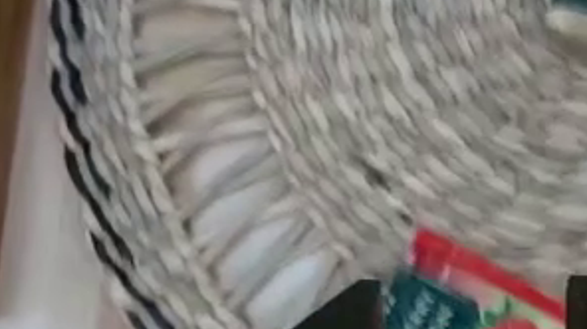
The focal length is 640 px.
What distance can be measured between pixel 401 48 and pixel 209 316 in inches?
3.95

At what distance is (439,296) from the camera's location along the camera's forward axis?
7.07 inches

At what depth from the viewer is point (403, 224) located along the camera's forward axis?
0.190m

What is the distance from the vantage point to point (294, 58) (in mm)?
207

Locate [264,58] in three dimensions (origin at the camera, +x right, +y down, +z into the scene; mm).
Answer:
(-8, -33, 210)

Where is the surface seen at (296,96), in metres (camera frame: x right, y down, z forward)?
(0.002, -0.021, 0.205)

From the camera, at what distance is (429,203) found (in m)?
0.189

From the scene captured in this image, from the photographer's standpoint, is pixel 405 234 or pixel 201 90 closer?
pixel 405 234

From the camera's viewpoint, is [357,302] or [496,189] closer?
[357,302]

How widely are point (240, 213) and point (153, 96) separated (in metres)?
0.047

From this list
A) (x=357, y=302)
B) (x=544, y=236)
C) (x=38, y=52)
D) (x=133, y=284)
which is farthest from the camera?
(x=38, y=52)

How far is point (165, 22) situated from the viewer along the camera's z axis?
0.220 metres

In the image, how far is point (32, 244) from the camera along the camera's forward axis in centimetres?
22.1

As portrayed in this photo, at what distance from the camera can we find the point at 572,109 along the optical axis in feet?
0.599

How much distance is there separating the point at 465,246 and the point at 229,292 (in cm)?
7.2

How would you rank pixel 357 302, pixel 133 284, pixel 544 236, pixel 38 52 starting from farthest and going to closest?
pixel 38 52 > pixel 133 284 > pixel 544 236 > pixel 357 302

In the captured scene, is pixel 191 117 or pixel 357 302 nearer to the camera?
pixel 357 302

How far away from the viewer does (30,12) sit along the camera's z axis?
0.761 ft

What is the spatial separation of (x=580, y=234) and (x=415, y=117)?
0.060 metres

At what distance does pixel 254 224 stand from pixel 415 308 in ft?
0.182

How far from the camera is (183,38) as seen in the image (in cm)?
21.8

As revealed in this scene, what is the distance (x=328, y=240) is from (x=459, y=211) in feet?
0.133

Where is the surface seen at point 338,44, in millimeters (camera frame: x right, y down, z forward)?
(15, -37, 204)
